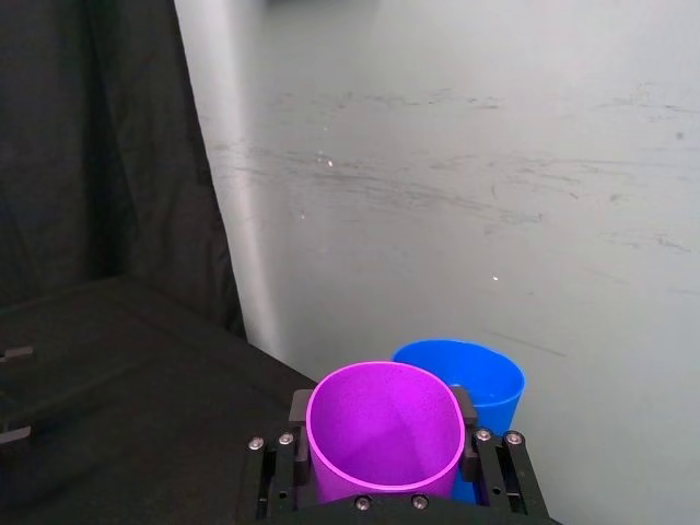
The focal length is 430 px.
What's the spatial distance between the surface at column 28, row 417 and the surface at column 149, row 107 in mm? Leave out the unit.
567
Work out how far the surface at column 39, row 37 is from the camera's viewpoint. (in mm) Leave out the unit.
647
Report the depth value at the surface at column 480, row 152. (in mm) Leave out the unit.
579
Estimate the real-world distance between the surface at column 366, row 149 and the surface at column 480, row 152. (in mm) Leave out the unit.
198
